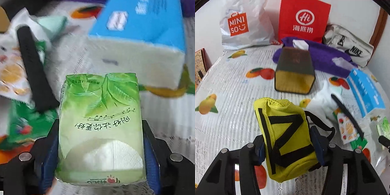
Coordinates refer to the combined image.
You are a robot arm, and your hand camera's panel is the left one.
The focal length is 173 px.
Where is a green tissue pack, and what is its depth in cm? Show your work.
Position in the image: (101, 127)
Endpoints: (59, 130), (142, 128)
Span in pixels = √((142 - 59)² + (130 - 128)²) = 83 px
Physical span ≈ 4.9 cm
Depth = focal length × physical span / span in pixels = 173 × 4.9 / 83 = 10.2 cm
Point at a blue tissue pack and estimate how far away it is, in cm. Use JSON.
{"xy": [142, 23], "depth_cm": 14.5}
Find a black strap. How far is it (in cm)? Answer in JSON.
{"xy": [35, 71], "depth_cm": 17.7}
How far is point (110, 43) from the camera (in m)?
0.145
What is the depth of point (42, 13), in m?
0.297
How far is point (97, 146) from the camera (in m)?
0.092
